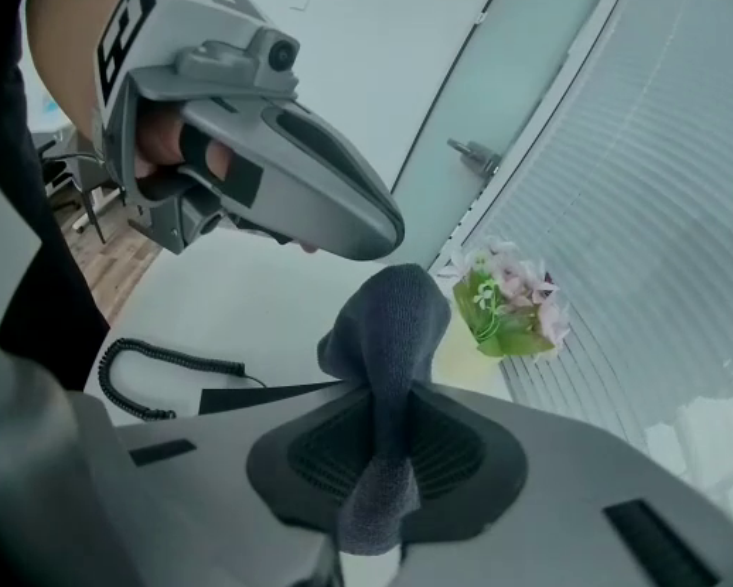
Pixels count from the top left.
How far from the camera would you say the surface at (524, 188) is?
around 14.6in

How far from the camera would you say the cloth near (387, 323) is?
around 4.1in

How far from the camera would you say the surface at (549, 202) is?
around 12.2in

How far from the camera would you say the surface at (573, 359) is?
around 9.7in

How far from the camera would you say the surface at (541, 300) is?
around 8.6in

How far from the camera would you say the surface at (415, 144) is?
around 43.8in

